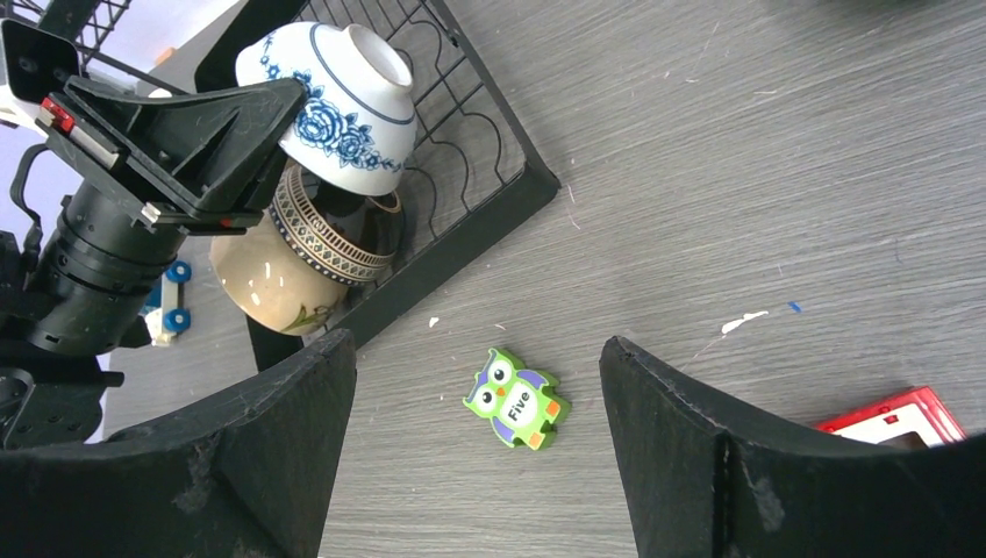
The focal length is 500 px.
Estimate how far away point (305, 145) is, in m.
0.27
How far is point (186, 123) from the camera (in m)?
0.26
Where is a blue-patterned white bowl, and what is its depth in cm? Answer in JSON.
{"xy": [347, 140], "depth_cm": 27.4}
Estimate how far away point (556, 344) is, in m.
0.36
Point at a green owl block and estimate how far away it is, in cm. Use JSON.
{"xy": [512, 398], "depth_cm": 35.2}
